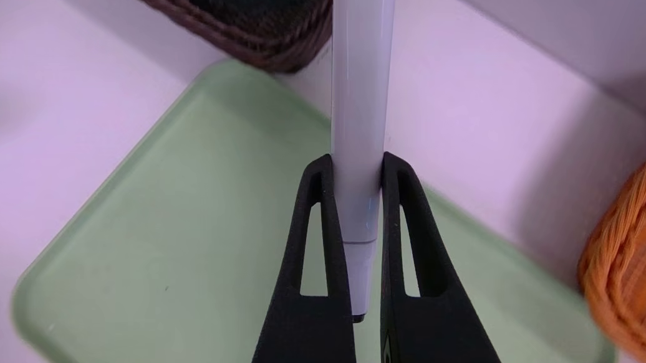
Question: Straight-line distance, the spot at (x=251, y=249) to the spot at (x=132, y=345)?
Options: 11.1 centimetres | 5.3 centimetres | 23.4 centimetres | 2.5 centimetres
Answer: 11.1 centimetres

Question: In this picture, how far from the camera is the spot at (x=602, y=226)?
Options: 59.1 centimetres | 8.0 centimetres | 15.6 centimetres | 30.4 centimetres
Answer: 30.4 centimetres

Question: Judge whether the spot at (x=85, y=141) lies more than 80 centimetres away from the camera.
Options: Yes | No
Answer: No

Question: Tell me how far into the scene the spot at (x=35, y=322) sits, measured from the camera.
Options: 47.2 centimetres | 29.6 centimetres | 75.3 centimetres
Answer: 29.6 centimetres

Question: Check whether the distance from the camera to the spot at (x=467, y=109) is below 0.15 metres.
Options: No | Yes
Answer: No

